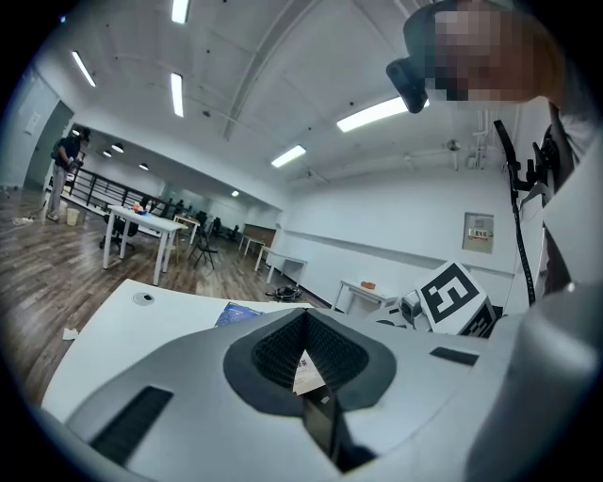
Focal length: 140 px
Depth check: which is nearer the camera, pixel (216, 145) or pixel (225, 225)?
pixel (216, 145)
What's the distance to pixel (238, 129) from the camera position?
2.91 m
Which is farther from the spot the photo was taken from, pixel (187, 182) or pixel (226, 191)?
pixel (226, 191)
What is the depth value of pixel (184, 155)?
2.76 m
Estimate how far from the lens pixel (374, 174) is.
2.71 m
How far is pixel (374, 174) to pixel (225, 225)?
5.45 m
